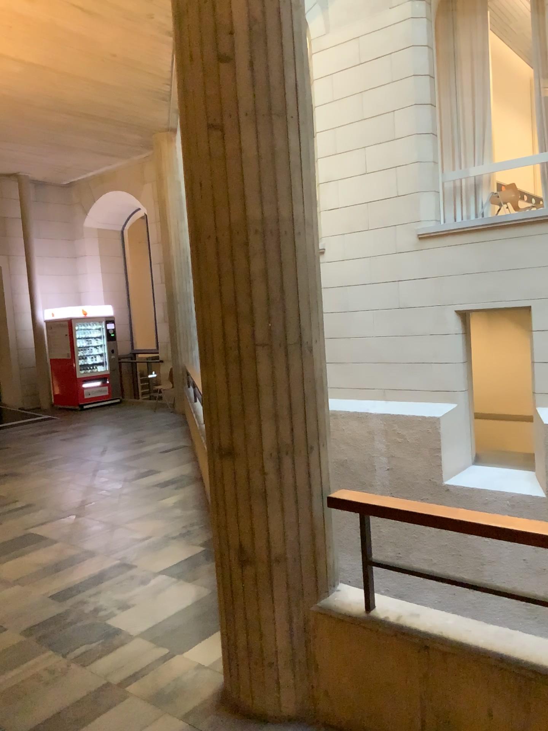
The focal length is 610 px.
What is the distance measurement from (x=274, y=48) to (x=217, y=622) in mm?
2359

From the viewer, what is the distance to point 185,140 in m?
2.40

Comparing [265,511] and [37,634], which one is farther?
[37,634]

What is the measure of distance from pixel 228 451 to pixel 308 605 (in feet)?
2.35

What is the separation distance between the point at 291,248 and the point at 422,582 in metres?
1.35

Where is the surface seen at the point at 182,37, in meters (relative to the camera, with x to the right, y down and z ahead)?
(-0.35, -1.23, 2.34)

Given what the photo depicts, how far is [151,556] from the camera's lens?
4199 mm

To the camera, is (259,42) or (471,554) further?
(259,42)

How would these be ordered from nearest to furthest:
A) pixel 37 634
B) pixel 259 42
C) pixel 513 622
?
1. pixel 513 622
2. pixel 259 42
3. pixel 37 634

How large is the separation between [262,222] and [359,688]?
1826 millimetres

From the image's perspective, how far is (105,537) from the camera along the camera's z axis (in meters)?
4.62

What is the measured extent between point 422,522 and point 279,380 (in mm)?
741

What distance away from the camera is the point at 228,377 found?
2.39 meters

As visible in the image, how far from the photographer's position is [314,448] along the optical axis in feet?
8.09

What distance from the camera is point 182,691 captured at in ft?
8.76

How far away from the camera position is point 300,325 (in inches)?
93.3

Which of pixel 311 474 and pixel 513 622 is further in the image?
pixel 311 474

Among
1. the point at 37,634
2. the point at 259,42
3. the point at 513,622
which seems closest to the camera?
the point at 513,622

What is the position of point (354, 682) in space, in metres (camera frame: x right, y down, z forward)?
(0.31, 1.26, 2.36)

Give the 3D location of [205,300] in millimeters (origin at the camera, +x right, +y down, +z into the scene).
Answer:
(-266, -228, 2400)

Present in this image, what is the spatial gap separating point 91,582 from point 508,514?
9.06 feet

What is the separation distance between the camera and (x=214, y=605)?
131 inches

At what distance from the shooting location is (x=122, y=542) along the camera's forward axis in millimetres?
4488
